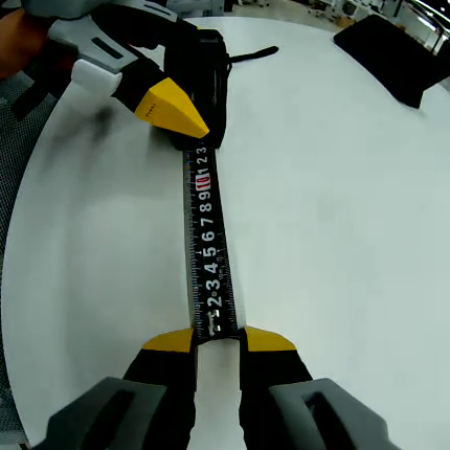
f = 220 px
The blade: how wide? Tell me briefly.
Edge to edge, the blade spans 0.024 meters.
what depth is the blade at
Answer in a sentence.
By my estimate, the blade is 0.124 meters from the camera.
